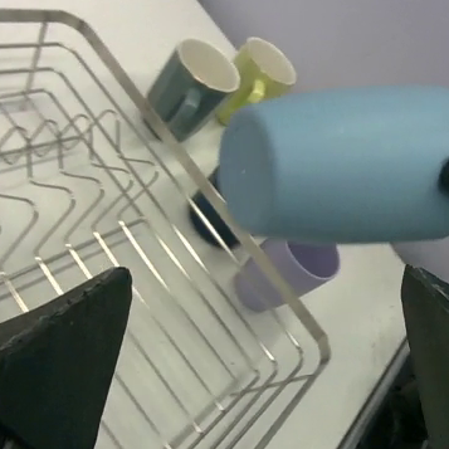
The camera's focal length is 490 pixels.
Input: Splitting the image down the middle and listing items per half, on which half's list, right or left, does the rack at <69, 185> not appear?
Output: Right
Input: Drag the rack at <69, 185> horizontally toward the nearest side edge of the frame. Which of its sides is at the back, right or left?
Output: Right
